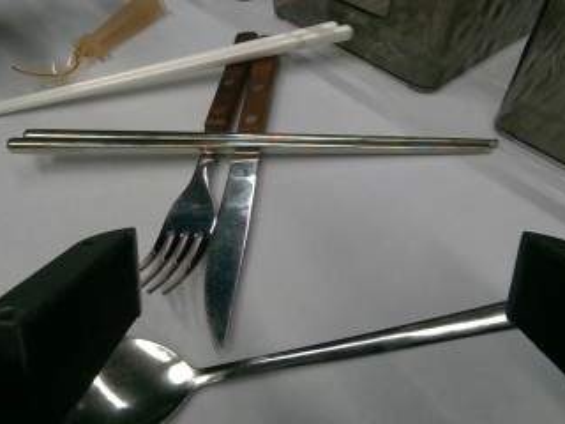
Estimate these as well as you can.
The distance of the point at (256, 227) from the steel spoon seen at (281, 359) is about 6 centimeters.
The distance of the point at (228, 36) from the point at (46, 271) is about 25 centimeters.
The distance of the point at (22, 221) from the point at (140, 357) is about 10 centimeters.
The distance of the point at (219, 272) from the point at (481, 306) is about 10 centimeters.
